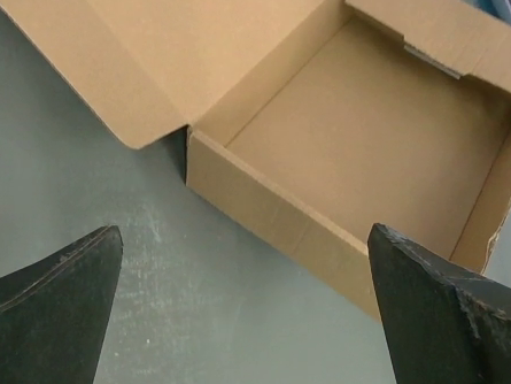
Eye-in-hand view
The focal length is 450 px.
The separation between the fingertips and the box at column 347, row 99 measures 25.4 centimetres.
